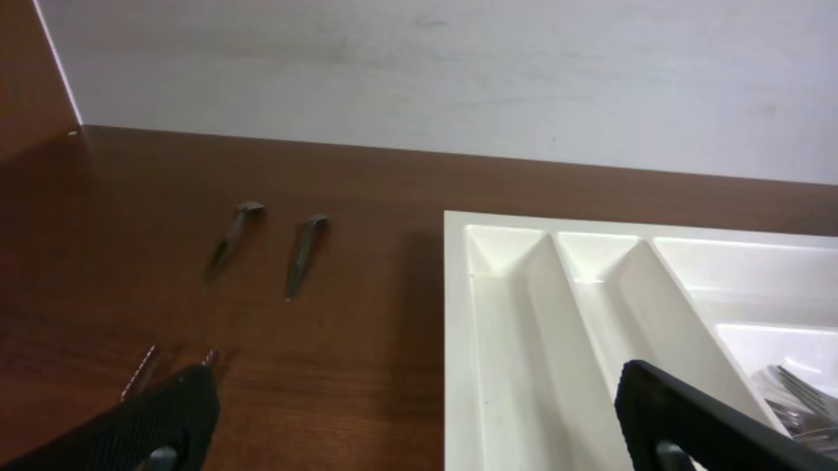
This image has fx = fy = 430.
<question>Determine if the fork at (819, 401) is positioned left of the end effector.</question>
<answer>nope</answer>
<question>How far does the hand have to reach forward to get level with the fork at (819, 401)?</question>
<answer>0.136 meters</answer>
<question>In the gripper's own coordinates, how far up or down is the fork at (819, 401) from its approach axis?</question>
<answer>down 0.152 meters</answer>
